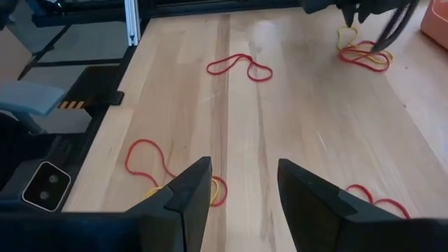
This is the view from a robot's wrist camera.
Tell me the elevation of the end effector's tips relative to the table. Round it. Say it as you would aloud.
fourteen centimetres
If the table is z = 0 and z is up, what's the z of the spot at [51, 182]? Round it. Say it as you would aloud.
three centimetres
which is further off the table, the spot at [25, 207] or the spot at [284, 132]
the spot at [25, 207]
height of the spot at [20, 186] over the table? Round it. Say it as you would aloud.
five centimetres
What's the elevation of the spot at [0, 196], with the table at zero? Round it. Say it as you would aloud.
five centimetres
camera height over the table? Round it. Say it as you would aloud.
twenty-four centimetres
